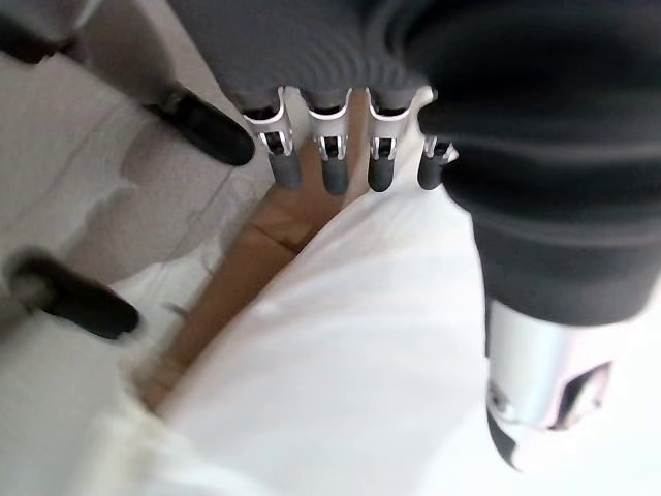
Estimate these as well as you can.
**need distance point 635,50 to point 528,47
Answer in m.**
0.014 m

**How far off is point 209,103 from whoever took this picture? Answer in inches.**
22.7 in

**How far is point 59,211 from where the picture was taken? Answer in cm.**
57.3 cm

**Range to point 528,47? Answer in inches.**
1.8 in

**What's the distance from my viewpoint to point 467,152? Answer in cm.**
6.5 cm

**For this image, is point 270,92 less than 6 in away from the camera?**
yes

